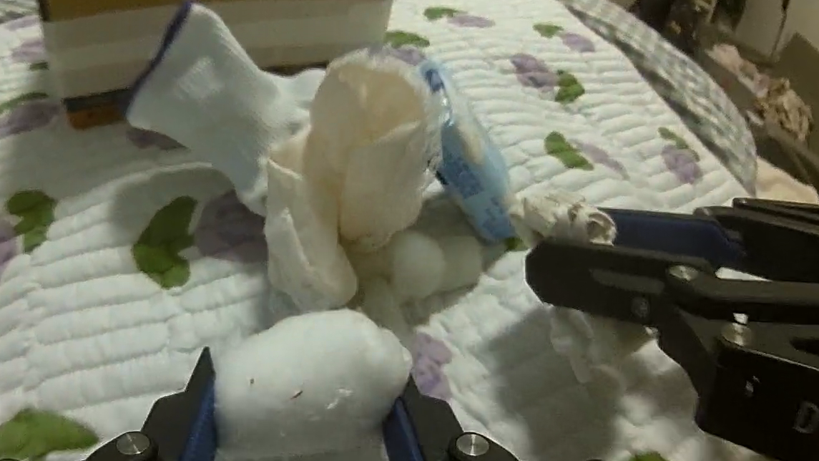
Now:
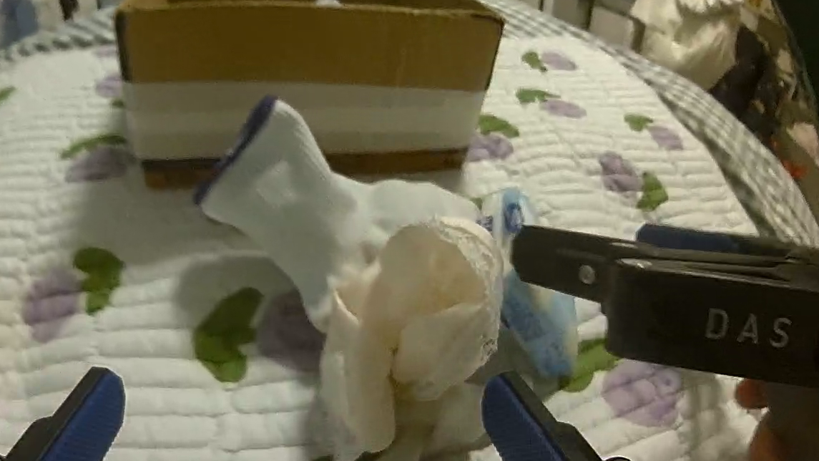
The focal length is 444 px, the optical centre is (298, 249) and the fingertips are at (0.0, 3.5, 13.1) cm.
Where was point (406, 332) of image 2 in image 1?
[348, 176]
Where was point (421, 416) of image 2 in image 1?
[377, 266]
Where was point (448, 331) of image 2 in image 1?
[390, 157]
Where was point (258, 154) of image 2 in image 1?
[179, 55]
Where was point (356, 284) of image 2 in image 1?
[289, 147]
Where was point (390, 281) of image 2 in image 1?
[325, 129]
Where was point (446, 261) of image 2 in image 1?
[378, 89]
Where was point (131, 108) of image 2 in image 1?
[53, 50]
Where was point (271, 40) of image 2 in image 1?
out of view
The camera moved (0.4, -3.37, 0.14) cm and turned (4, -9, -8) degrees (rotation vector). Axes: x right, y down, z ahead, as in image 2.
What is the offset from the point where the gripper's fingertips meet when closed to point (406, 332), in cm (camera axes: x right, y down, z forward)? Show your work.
Same point in image 1: (348, 176)
Lens distortion: small
Corrected for the turn = (348, 176) rotated by (-4, 9, 8) degrees = (427, 218)
Shift in y = 218 − 332 = -114 px
Pixels from centre = 218 − 249 = -31 px
Depth = (focal length × move down − pixels from centre × move ahead) / shift = (444 × (-3.37) − (-31) × 0.14) / (-114) = (-1496.28 − (-4.34)) / (-114) = -1491.94 / (-114) = 13.1 cm
Right of the camera ≈ 3.3 cm
Down from the camera ≈ 2.6 cm
From the fingertips = (right, down, depth) − fingertips = (3.3, 2.6, 13.1) − (0.0, 3.5, 13.1) = (3.3, -0.9, 0.0) cm
Would closing now pinch that exact spot? maybe
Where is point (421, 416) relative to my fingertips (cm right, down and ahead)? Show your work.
Same point in image 1: (377, 266)
Lens distortion: too large to triangulate
Depth by eye ≈ 14.0 cm
Right of the camera ≈ 4.2 cm
Down from the camera ≈ 5.7 cm
From the fingertips = (right, down, depth) − fingertips = (4.2, 5.7, 14.0) − (0.0, 3.5, 13.1) = (4.2, 2.2, 0.9) cm
Would closing now pinch that exact spot? no
